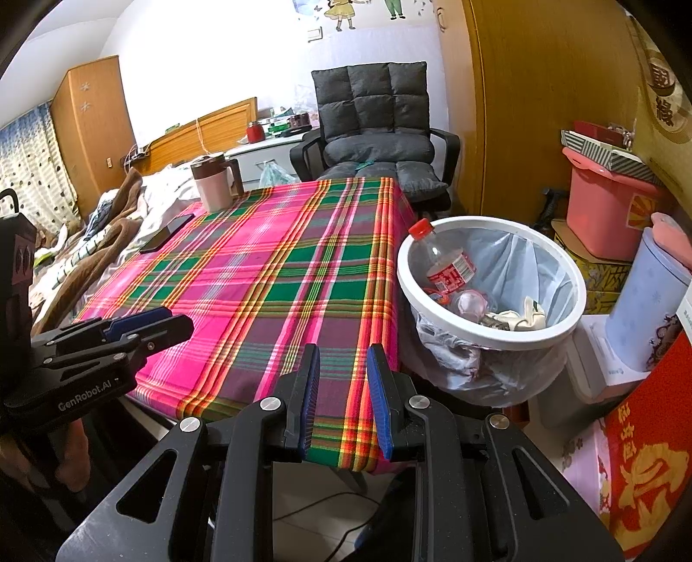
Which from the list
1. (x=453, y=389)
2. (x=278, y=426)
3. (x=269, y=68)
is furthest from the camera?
(x=269, y=68)

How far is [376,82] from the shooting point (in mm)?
724

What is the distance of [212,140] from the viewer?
1371mm

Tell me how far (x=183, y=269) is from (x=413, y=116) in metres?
0.896

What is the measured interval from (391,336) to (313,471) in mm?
516

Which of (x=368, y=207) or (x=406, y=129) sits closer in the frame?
(x=368, y=207)

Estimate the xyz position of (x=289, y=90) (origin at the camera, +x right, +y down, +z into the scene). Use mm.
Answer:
(-281, -1097, 1175)

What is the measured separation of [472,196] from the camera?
0.621 metres

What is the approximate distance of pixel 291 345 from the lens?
0.769 ft

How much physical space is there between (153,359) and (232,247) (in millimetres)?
229

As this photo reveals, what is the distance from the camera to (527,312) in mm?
223

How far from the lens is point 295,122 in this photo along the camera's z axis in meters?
1.018

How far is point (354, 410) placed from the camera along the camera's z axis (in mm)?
177

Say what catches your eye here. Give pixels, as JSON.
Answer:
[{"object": "unmade bed", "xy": [108, 225]}]

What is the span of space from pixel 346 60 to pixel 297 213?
1.168 meters

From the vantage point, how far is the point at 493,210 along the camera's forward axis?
1.951 ft

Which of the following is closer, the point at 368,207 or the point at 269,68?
the point at 368,207

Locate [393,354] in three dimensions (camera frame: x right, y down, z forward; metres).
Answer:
(0.047, 0.059, 0.221)
